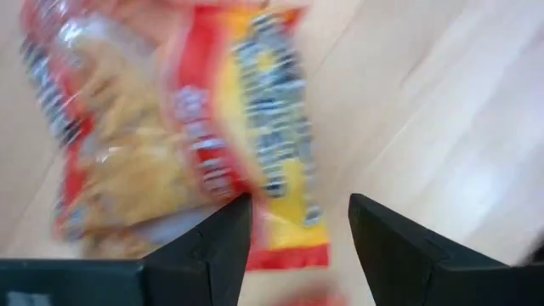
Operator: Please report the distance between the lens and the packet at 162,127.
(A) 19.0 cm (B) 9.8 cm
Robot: B
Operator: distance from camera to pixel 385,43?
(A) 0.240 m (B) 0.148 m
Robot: B
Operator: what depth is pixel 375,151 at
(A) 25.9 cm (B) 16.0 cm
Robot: B
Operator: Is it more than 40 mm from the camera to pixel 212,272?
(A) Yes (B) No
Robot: A
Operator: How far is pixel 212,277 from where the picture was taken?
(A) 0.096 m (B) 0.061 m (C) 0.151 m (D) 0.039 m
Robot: B
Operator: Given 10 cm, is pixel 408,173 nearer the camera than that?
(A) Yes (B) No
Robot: B
